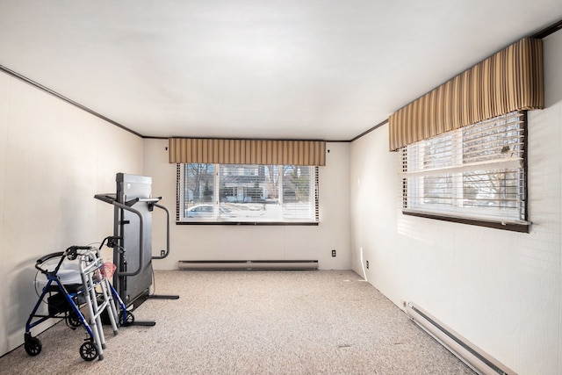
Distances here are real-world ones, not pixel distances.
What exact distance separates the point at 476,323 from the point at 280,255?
3.30 m

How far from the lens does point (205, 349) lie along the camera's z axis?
251 cm

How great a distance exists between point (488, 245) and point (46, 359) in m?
3.69

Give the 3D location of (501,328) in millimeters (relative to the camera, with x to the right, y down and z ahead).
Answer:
(1589, 1011, 2037)

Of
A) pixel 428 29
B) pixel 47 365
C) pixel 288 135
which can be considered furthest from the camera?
pixel 288 135

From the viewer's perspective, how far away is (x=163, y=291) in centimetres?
402

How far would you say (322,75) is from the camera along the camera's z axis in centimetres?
241

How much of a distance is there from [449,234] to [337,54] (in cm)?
190

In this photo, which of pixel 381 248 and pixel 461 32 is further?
pixel 381 248

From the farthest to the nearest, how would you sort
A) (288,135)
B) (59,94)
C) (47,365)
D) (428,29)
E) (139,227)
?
(288,135) → (139,227) → (59,94) → (47,365) → (428,29)

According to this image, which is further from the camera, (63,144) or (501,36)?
(63,144)

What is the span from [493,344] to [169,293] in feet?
11.8

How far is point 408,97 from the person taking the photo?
9.76 ft

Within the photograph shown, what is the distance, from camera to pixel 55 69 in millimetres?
2354

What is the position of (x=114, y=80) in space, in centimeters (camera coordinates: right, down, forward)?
(-150, -97, 256)

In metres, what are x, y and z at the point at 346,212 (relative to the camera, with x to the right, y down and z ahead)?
(1.23, 0.48, 5.32)

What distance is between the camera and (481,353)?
7.09ft

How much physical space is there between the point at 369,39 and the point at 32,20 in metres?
2.05

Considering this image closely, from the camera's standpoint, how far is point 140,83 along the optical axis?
263cm

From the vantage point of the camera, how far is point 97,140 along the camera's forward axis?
373 centimetres

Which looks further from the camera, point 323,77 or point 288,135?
point 288,135

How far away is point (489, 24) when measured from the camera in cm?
166

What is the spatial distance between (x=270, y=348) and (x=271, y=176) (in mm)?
3192
